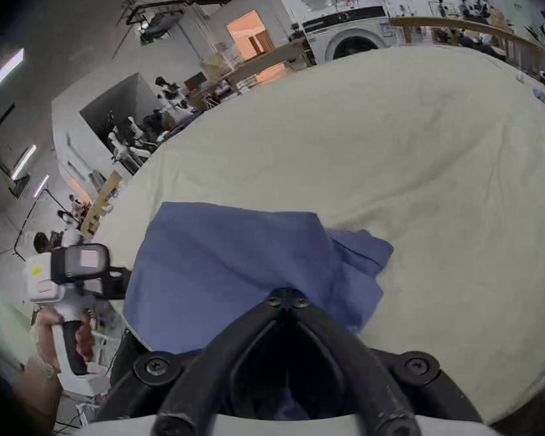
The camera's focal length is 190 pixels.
Operator: Please tell me whether point (231, 94) or point (389, 154) is farther from the camera.
Robot: Point (231, 94).
Operator: What's the camera's distance to point (432, 177)? A rough figure will do.
Robot: Approximately 123mm.
Operator: Can you tell if point (366, 234) is more than 200mm away from the camera? Answer yes or no.
Robot: No.
Operator: Does point (420, 293) fall at a range of less than 40mm from the camera? Answer yes or no.
Robot: No.
Operator: What's the depth of point (172, 81) in this frame? A rough figure will do.
Robot: Approximately 3804mm.
Operator: Give me the depth of point (244, 65). A rough figure will do.
Robot: Approximately 1159mm.
Operator: What's the distance between point (389, 154) and point (231, 94)? A rough figure will do.
Robot: Approximately 4161mm.
